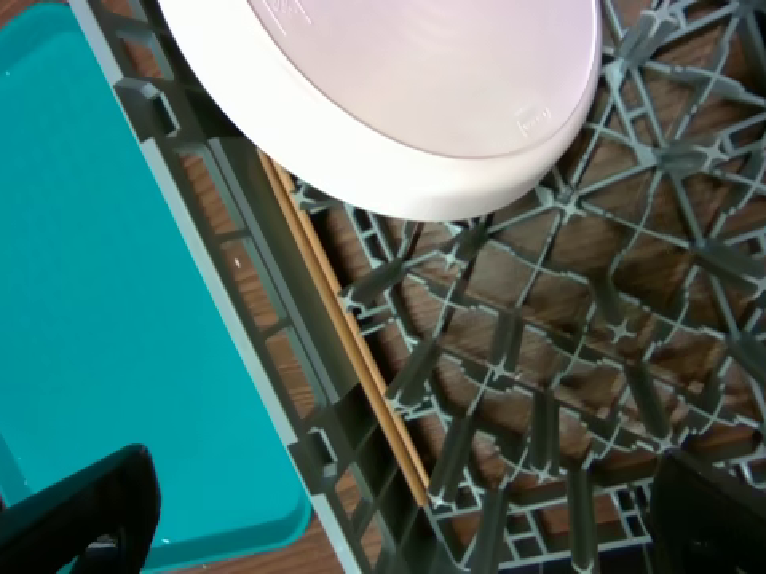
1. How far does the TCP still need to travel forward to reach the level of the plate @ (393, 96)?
10.3 cm
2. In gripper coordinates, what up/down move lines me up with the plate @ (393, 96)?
5.7 cm up
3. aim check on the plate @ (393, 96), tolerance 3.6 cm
no
